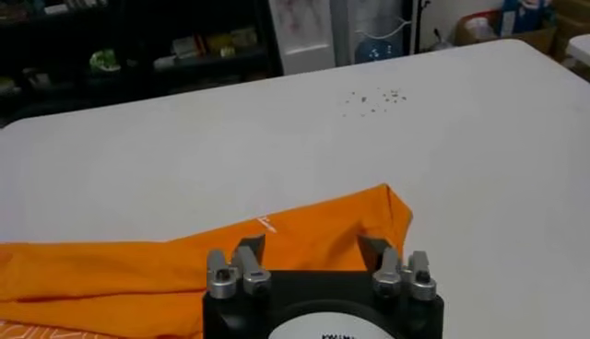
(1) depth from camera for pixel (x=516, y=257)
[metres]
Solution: Its depth is about 0.286m.
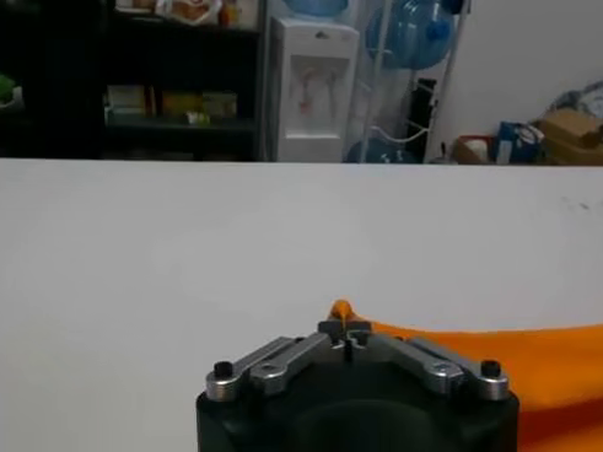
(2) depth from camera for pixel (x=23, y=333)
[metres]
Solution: Its depth is about 0.314m.
